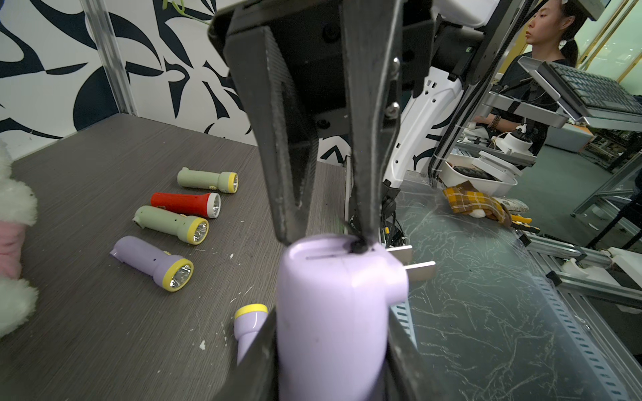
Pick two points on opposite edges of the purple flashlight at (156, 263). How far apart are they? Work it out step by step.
True size ≈ 12.2 cm
Edges: (118, 240), (187, 281)
Size in the image = √((187 - 118)² + (281 - 240)²) = 80 px
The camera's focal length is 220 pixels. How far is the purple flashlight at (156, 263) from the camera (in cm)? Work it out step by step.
Depth = focal length × true size / size in the image = 220 × 12.2 / 80 = 33.5 cm
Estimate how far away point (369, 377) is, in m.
0.07
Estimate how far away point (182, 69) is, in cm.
66.4
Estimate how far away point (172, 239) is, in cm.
41.2
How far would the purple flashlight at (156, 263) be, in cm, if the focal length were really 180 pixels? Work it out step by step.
Depth = focal length × true size / size in the image = 180 × 12.2 / 80 = 27.4 cm
